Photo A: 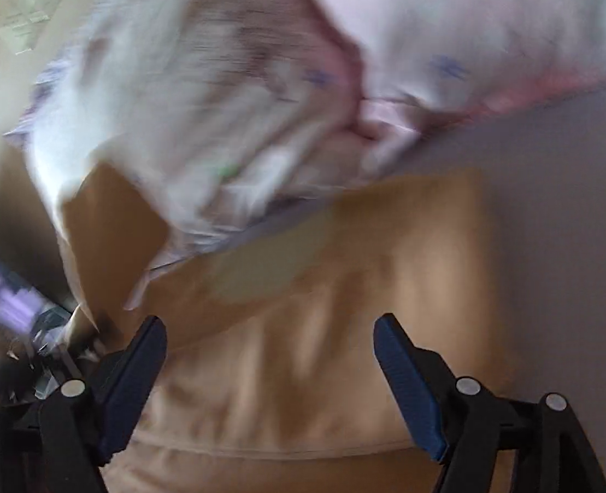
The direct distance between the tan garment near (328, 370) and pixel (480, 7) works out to 28.4 centimetres.
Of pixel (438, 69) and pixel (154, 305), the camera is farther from pixel (154, 305).
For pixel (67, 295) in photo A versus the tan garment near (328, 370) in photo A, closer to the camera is the tan garment near (328, 370) in photo A.
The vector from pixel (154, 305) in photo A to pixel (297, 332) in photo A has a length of 23.1 centimetres.
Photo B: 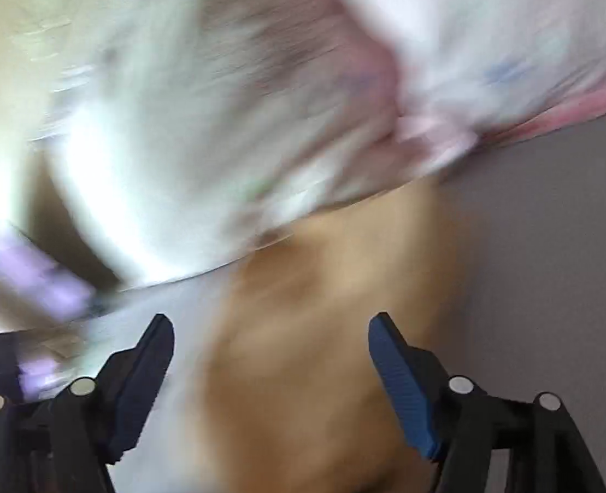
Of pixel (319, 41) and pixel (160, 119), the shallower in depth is pixel (319, 41).
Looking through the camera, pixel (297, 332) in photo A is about 24.8 centimetres away.
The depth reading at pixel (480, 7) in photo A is 17.6 centimetres.
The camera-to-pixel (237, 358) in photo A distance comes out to 26.7 centimetres.
